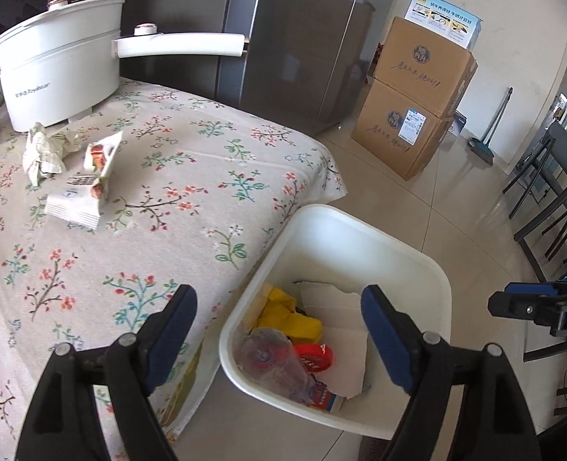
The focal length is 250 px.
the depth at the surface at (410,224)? ~74.2 cm
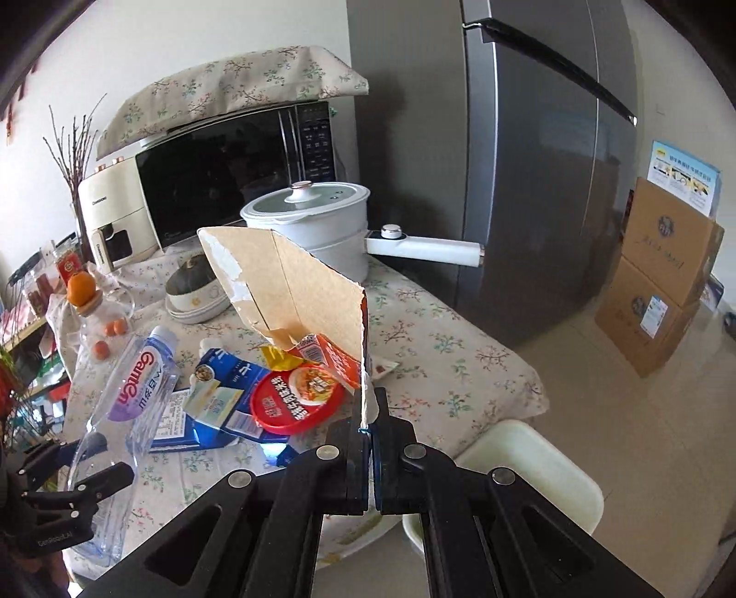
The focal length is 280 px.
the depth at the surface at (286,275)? ~14.8 cm
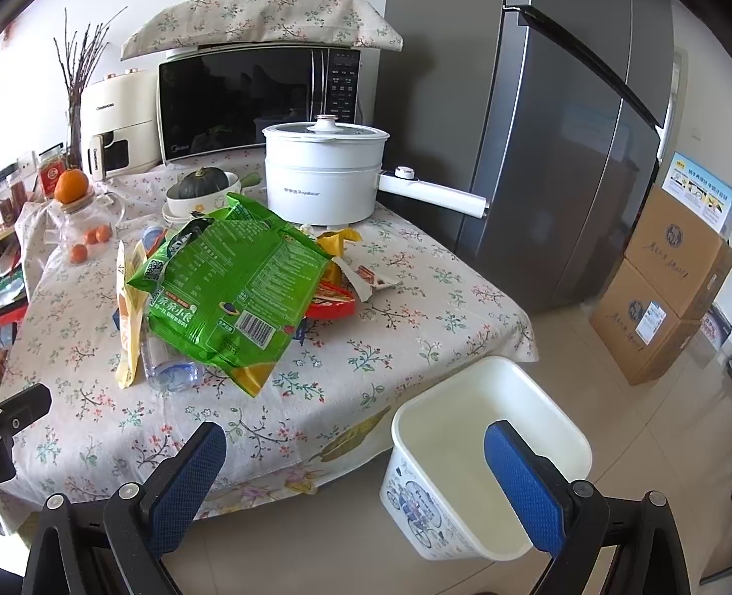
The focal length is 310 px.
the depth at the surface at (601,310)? ~90.6 cm
